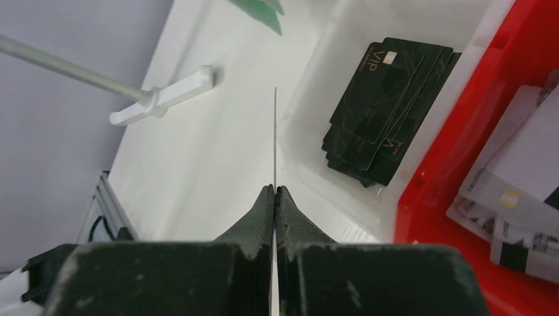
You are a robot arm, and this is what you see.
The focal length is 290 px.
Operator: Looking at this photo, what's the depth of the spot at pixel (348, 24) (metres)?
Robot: 0.239 metres
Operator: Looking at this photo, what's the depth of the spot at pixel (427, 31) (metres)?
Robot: 0.224 metres
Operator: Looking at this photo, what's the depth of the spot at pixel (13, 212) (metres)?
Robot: 0.636 metres
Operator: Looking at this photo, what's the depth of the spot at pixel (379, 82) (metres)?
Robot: 0.254 metres
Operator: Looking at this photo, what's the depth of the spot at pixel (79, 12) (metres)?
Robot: 0.551 metres
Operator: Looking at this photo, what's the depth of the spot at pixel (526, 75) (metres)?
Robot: 0.182 metres
